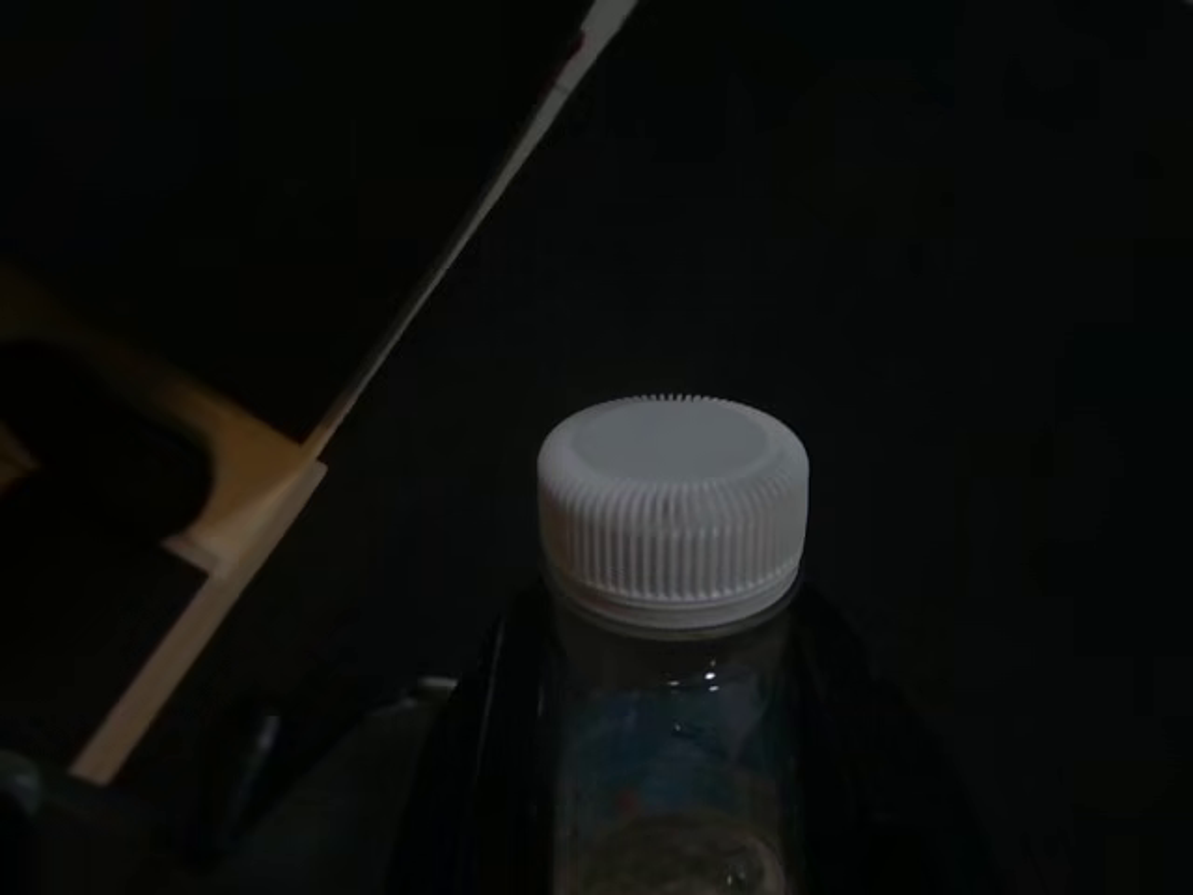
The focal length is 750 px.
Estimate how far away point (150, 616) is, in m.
0.517
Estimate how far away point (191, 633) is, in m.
0.515
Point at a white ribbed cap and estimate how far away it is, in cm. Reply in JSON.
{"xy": [673, 498], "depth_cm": 6.9}
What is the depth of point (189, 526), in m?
0.528
